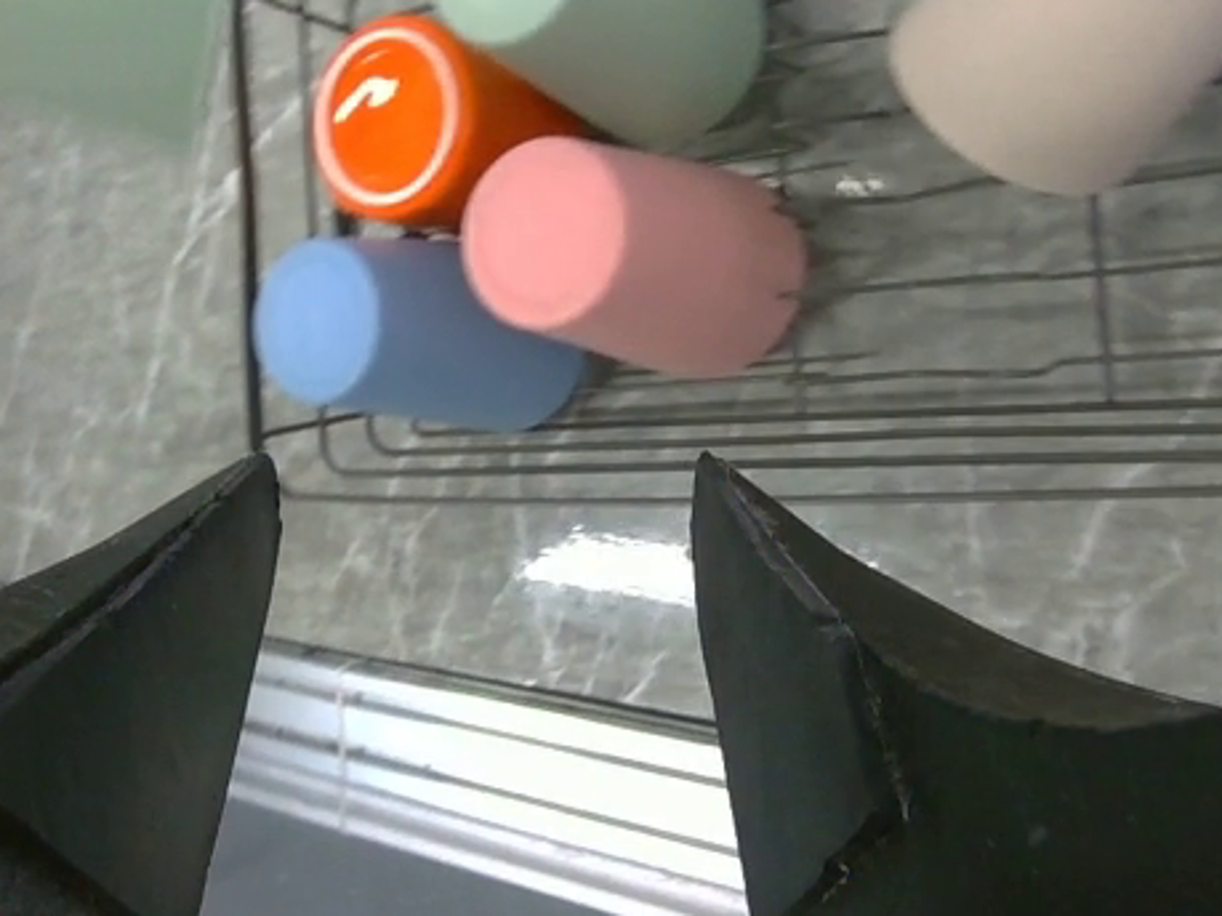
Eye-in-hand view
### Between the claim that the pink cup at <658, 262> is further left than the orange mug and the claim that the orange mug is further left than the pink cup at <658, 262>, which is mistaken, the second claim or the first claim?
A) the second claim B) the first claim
B

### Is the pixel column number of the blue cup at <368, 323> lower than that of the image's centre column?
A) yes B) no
A

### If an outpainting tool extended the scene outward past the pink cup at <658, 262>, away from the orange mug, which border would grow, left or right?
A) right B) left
A

